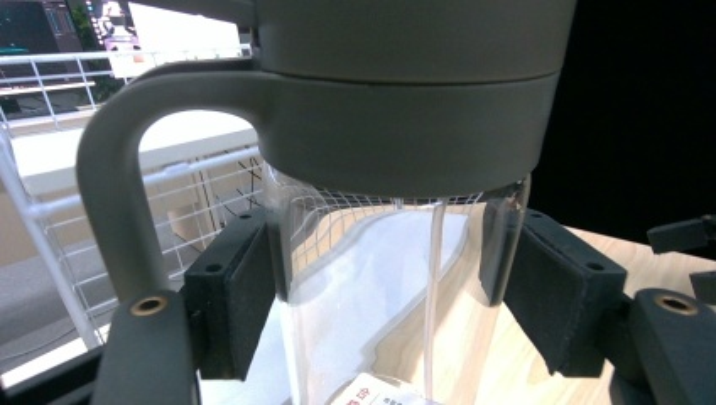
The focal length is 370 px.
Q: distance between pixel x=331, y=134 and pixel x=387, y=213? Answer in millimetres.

16

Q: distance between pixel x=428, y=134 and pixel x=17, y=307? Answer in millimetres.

2142

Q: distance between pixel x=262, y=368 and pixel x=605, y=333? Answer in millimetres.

270

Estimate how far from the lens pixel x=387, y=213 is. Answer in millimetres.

62

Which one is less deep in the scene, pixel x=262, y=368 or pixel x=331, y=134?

pixel x=331, y=134

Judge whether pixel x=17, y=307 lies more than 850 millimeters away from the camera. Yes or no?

yes

